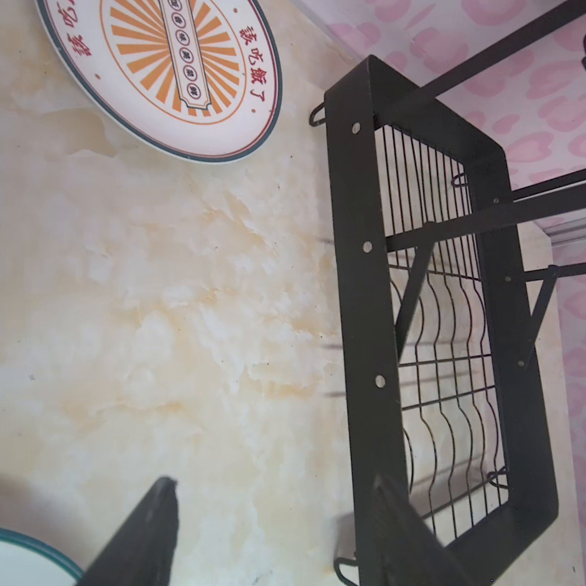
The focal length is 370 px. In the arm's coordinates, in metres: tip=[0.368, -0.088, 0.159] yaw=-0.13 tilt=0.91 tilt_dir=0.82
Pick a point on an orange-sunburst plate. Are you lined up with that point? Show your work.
Orange-sunburst plate: pixel (158, 56)
Spot straight below the gripper: (107, 436)
Gap right in the picture: about 0.011 m
Gap up in the picture: about 0.241 m
Picture right, in the arm's axes = (cos(yaw), sin(yaw)) = (cos(-0.13), sin(-0.13)) = (0.992, -0.130)
Picture up, in the arm's axes = (-sin(yaw), cos(yaw)) = (0.130, 0.992)
Move = gap right * picture right + gap up * picture up = 0.011 * (0.992, -0.130) + 0.241 * (0.130, 0.992) = (0.042, 0.238) m
New position = tip + move = (0.368, -0.088) + (0.042, 0.238) = (0.410, 0.150) m
Length of the move = sqrt(0.042^2 + 0.238^2) = 0.242 m
Lined up (within 0.02 m)? 0.242 >= 0.02, so no
